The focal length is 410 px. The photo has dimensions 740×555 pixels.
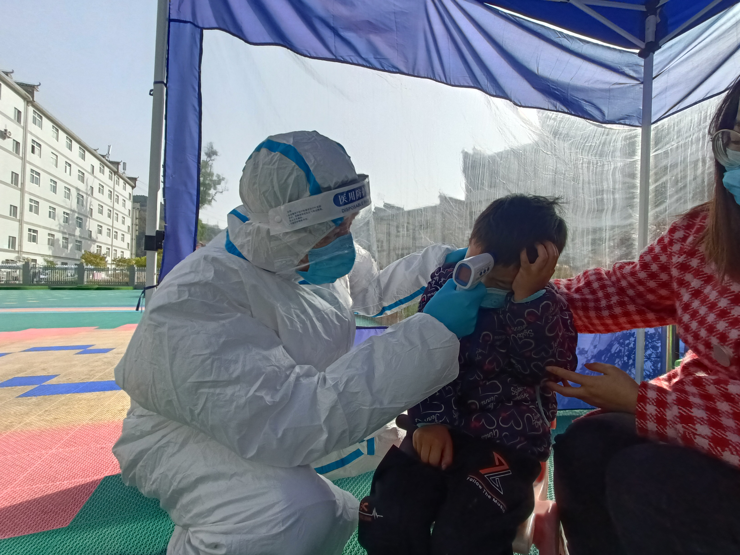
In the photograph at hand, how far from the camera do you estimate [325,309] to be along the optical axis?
117 centimetres

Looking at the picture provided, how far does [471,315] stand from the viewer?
958 millimetres

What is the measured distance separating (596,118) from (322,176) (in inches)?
71.0

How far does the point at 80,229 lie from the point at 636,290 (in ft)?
134

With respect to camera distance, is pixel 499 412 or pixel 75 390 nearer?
pixel 499 412

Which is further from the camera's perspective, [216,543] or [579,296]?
[579,296]

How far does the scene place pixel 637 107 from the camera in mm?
2184

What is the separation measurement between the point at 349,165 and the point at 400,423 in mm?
743

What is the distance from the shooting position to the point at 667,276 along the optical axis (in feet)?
3.60

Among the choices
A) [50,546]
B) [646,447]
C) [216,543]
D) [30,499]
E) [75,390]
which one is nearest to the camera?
[646,447]

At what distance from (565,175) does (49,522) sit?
8.14ft

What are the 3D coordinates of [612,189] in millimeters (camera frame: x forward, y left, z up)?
(2154, -1261, 459)

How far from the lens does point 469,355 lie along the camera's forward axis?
112cm

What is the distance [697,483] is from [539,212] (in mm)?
685

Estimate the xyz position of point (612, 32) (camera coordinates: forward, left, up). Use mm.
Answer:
(2121, -1242, 1255)

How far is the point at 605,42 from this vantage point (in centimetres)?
213

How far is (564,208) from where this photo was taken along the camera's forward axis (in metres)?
2.06

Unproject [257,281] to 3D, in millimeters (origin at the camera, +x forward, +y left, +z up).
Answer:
(1024, 278, -9)

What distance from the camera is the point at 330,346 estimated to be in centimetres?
114

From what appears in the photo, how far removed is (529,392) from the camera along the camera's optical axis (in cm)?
108

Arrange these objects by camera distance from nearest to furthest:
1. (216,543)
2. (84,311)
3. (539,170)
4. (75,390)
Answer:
1. (216,543)
2. (539,170)
3. (75,390)
4. (84,311)

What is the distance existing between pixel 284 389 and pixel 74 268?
78.5ft
